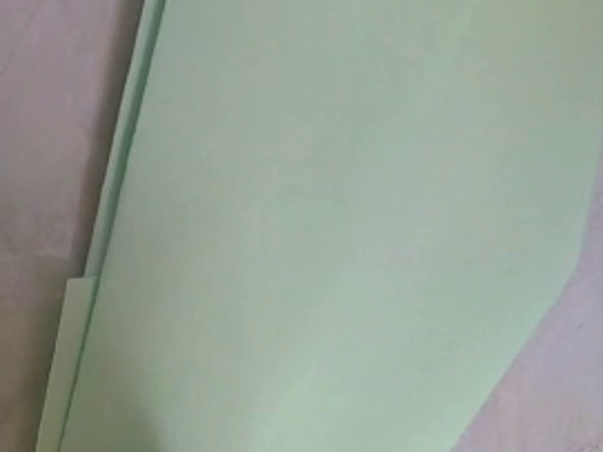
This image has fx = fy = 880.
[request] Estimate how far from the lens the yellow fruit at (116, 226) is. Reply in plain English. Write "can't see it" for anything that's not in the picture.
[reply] can't see it
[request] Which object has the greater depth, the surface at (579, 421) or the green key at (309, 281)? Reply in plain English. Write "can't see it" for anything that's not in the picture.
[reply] can't see it
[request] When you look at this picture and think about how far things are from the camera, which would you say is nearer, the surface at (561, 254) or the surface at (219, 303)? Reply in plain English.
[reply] Pretty sure it's the surface at (219, 303).
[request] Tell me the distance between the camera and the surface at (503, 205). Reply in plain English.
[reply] That's 136 mm.
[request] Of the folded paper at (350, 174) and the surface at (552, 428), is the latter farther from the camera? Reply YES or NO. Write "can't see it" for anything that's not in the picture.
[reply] YES
